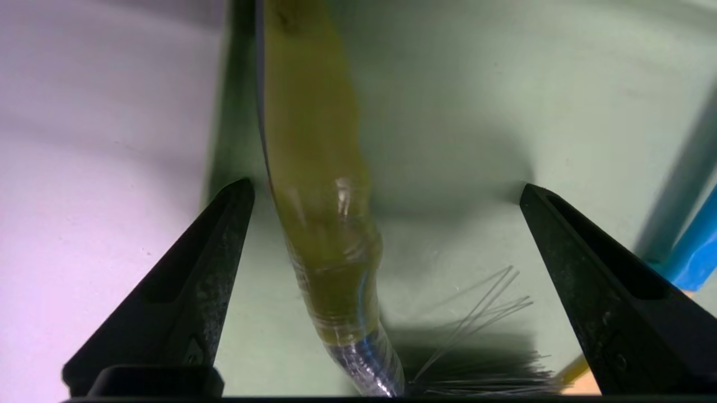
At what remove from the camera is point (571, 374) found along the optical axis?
15.5cm

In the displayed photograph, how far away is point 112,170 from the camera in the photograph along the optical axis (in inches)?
5.02

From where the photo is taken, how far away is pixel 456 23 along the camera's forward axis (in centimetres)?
11.0

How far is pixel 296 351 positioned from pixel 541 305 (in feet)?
0.34

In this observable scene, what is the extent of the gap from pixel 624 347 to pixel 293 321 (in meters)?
0.11

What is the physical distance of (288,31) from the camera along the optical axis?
91 millimetres

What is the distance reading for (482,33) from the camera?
111 mm

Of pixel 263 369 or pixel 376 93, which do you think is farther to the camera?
pixel 263 369

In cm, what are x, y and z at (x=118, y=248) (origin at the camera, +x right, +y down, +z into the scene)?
(-9.2, 1.7, 13.8)

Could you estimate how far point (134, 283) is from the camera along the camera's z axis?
143 millimetres

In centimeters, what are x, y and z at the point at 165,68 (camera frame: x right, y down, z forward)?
(-6.2, -4.4, 11.6)

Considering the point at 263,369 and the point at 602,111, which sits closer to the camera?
the point at 602,111

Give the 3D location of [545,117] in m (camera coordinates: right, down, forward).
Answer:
(0.063, -0.029, 0.120)

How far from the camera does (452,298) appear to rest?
14.3 cm

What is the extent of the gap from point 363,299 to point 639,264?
0.234ft

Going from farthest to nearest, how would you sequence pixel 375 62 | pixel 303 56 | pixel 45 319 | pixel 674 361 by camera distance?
pixel 45 319 > pixel 375 62 > pixel 303 56 > pixel 674 361

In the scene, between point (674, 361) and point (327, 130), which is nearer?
point (674, 361)

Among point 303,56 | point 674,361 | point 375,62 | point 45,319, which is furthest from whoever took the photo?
point 45,319

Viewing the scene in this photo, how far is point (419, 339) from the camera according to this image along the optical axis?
14.9 centimetres

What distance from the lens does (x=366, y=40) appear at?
0.11 metres

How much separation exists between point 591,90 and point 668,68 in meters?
0.02

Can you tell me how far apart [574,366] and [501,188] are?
0.298 ft
